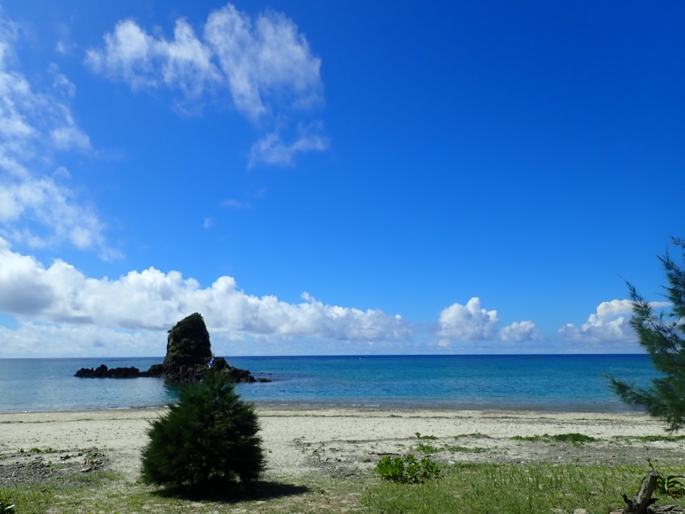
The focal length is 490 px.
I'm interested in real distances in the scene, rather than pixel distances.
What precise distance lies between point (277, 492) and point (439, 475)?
160 inches

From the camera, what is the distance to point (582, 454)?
16.7 m

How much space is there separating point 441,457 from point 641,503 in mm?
9764

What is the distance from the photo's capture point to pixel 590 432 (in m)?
23.4

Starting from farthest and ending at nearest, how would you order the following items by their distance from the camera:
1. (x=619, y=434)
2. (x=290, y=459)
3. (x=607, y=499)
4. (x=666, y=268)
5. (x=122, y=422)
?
(x=122, y=422) → (x=619, y=434) → (x=290, y=459) → (x=666, y=268) → (x=607, y=499)

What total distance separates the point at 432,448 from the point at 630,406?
7783 mm

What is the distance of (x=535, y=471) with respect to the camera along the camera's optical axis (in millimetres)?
11477

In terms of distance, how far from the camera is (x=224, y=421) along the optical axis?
38.4 ft

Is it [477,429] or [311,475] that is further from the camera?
[477,429]

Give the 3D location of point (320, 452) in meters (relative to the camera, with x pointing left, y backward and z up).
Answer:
(0.80, -17.75, -7.11)

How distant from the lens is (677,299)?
34.6 ft

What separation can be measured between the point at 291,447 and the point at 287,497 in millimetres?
8500

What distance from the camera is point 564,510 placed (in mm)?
8102

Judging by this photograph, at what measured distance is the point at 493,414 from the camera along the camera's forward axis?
35.4 metres

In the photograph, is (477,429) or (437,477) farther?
(477,429)

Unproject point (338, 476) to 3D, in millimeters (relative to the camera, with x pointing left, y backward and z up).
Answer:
(112, -13188, -5953)

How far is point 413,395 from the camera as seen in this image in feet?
177

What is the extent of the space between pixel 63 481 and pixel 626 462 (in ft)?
52.7

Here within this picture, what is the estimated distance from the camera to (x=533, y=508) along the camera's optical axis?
26.8 ft

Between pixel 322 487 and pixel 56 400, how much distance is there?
52.1m

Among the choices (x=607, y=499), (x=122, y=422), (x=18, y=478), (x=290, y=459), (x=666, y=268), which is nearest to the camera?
(x=607, y=499)

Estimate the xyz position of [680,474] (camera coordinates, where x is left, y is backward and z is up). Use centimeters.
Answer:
(-779, -1123, -501)

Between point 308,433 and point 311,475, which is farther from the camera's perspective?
point 308,433
